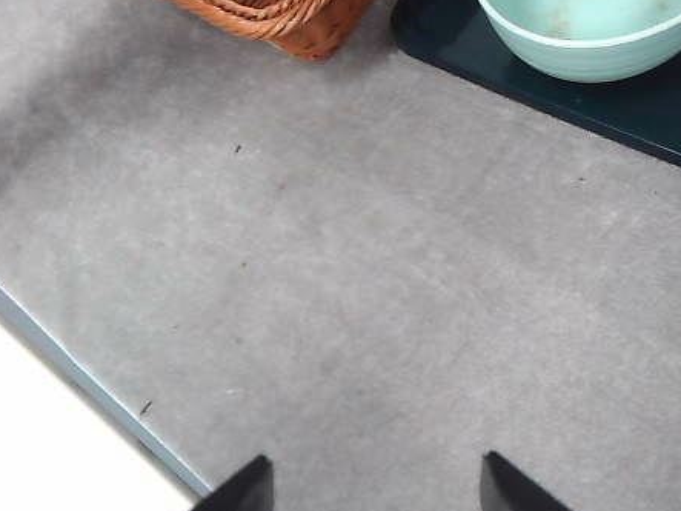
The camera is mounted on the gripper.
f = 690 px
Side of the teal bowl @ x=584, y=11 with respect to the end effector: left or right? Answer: The teal bowl @ x=584, y=11? right.
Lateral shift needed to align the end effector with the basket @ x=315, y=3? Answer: For the basket @ x=315, y=3: 2.9 cm left.
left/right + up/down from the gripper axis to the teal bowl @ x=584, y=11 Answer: You'd move 11.0 cm right and 8.6 cm up.
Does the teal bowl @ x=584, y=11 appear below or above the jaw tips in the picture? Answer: The teal bowl @ x=584, y=11 appears above the jaw tips in the picture.
